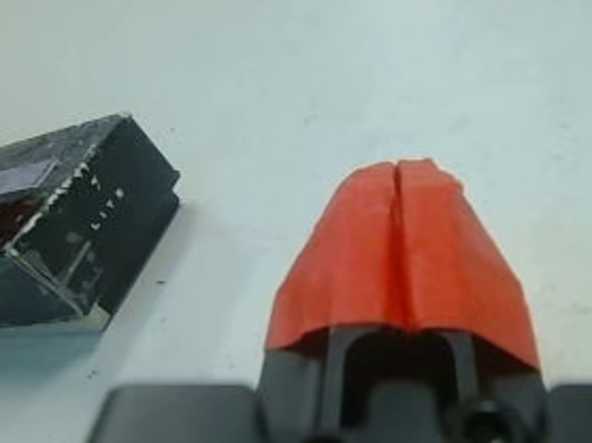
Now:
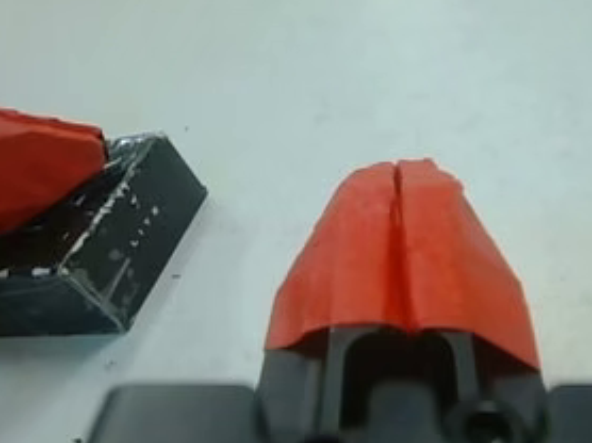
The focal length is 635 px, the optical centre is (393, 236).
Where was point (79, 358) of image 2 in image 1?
[58, 368]
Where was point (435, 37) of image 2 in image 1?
[425, 37]
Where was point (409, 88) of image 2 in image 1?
[399, 89]
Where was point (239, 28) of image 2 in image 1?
[228, 26]
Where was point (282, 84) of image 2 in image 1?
[270, 83]
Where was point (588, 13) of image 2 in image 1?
[580, 14]
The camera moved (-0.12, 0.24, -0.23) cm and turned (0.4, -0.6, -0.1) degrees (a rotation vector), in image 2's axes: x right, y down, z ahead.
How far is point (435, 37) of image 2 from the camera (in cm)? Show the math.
Match in image 1: (425, 37)
Lens distortion: small
With the camera's turn undone = (425, 37) rotated by (-0.4, 0.6, 0.1) degrees = (432, 42)
Shift in y = 42 - 37 = 5 px, too small to triangulate
Depth by eye: about 21.8 cm
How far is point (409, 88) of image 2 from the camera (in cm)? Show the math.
Match in image 1: (399, 89)
Lens distortion: small
With the camera's turn undone = (399, 89) rotated by (-0.4, 0.6, 0.1) degrees = (406, 94)
Shift in y = 94 - 88 = 6 px, too small to triangulate
Depth by eye: about 20.0 cm
